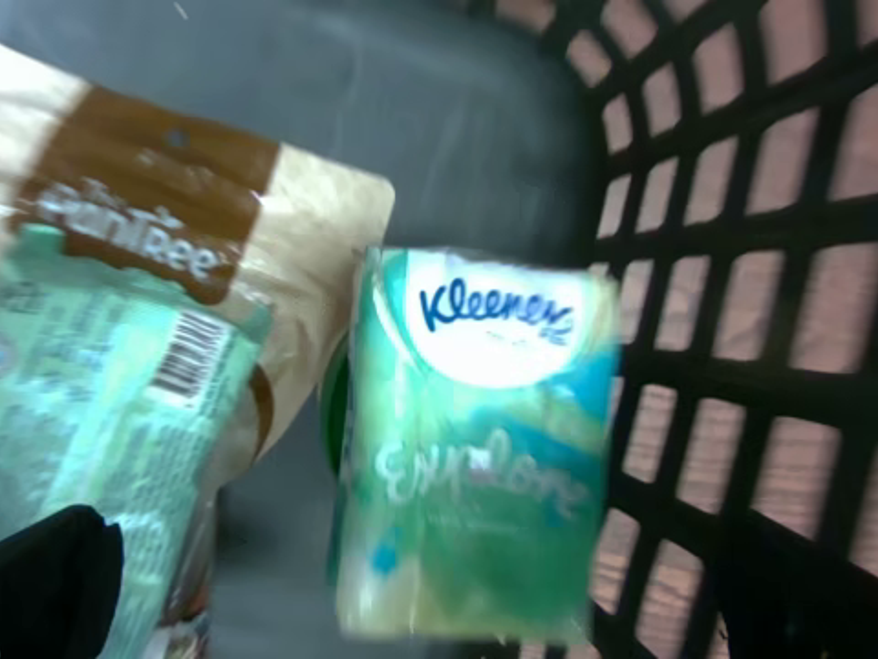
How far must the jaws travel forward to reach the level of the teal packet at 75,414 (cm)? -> Looks like 6.6 cm.
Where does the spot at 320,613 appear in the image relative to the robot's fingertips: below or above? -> In the image, the spot at 320,613 is below the robot's fingertips.
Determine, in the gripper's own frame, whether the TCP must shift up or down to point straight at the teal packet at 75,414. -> It's down in the gripper's frame.
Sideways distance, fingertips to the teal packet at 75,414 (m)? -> Something like 0.089 m to the left.
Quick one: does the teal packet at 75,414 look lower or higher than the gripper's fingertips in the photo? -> The teal packet at 75,414 is higher in the photo.
